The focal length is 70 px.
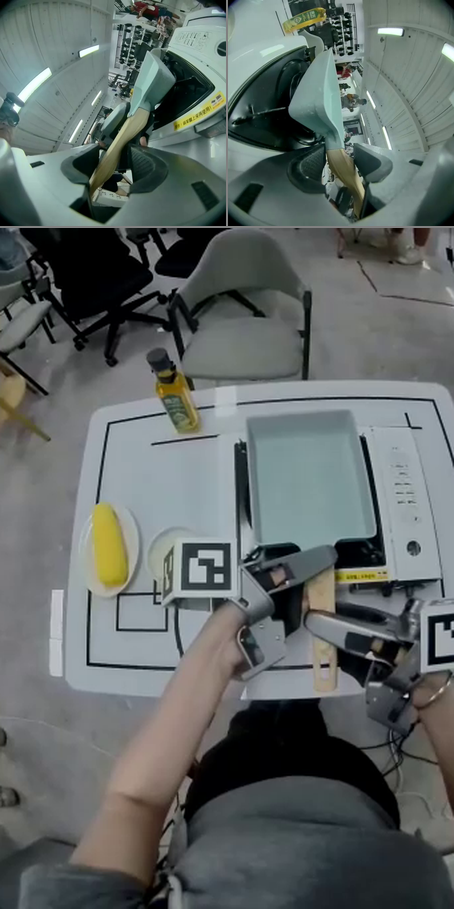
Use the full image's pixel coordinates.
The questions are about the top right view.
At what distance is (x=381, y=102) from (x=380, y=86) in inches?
29.31

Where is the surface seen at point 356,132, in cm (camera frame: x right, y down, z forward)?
(102.5, 129.1, 434.4)

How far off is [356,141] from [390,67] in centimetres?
427.8

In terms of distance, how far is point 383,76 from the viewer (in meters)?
2.189

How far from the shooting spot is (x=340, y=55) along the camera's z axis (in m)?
2.378

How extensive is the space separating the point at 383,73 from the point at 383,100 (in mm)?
1176

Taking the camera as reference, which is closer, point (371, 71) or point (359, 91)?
point (371, 71)

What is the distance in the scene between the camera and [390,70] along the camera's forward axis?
71.72 inches

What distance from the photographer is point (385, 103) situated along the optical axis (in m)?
2.658

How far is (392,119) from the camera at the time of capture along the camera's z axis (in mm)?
2326

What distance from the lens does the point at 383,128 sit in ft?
7.998

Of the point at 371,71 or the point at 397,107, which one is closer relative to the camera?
the point at 397,107

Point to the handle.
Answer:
[342,169]

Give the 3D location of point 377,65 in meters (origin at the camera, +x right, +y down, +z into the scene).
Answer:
(1.697, -2.185, 2.481)

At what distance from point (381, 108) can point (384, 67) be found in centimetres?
188.1

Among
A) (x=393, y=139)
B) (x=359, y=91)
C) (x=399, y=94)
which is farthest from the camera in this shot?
(x=359, y=91)

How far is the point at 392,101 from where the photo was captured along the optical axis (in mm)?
2164

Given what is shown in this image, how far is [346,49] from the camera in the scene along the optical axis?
7.230 feet
